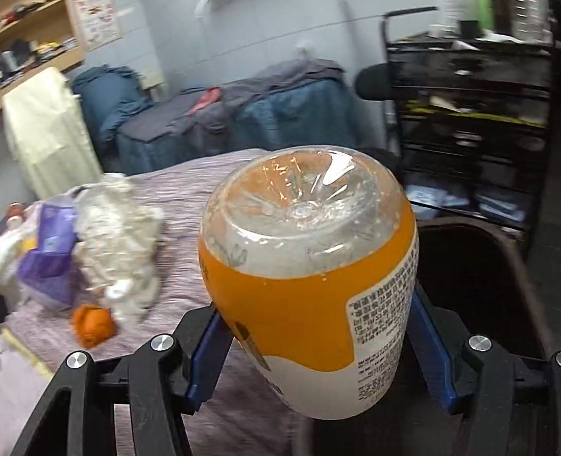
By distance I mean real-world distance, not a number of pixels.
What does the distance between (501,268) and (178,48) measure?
2711mm

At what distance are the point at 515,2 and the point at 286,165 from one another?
23.19 inches

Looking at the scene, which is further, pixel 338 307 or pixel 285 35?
pixel 285 35

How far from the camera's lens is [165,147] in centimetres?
116.7

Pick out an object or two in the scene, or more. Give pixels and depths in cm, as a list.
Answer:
- orange-labelled plastic bottle (309, 283): 6.3 cm

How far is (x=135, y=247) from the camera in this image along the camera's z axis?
1.026ft

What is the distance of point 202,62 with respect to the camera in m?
2.040

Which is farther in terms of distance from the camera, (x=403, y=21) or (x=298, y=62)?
(x=298, y=62)

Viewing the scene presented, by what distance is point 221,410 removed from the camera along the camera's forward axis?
0.642 feet

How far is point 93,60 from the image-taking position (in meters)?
2.254

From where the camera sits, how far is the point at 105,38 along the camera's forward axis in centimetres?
224.8

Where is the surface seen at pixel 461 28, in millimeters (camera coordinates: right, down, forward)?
(328, -370, 426)

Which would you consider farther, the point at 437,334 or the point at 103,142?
the point at 103,142

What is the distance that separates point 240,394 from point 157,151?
1.275m

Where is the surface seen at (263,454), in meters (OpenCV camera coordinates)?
(-0.020, 0.177, 0.199)

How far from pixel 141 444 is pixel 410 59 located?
66.7 cm

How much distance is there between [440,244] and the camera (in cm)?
33.3

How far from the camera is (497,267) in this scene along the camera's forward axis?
0.276m
